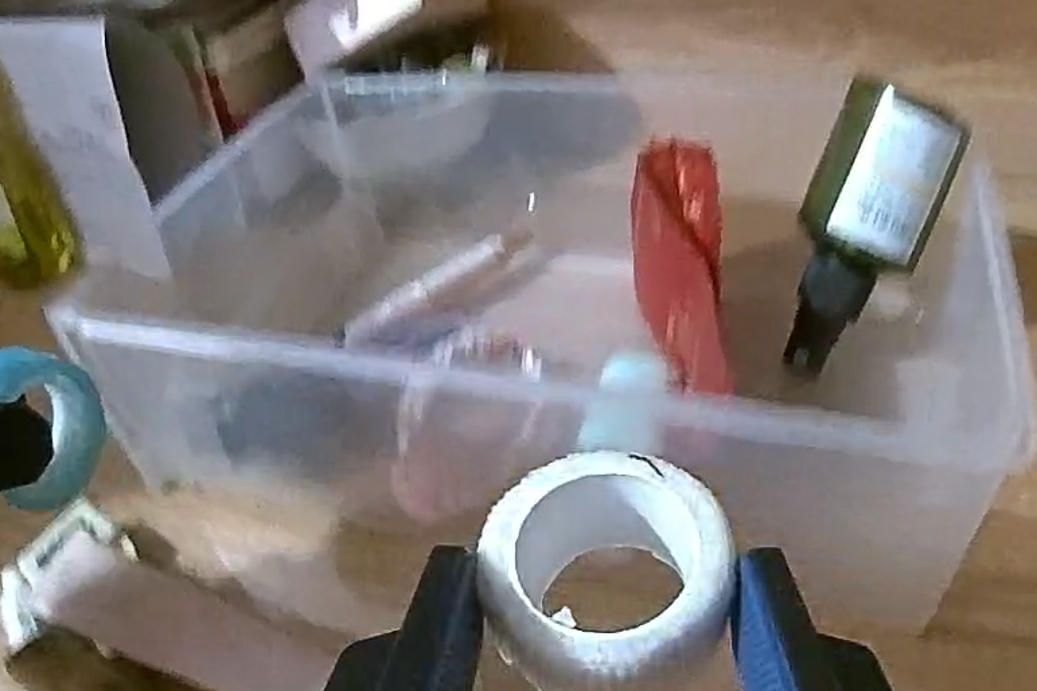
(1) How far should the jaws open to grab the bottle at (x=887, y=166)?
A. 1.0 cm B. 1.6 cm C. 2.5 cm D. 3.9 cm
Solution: D.
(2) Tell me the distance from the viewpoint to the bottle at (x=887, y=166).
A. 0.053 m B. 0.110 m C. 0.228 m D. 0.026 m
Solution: C.
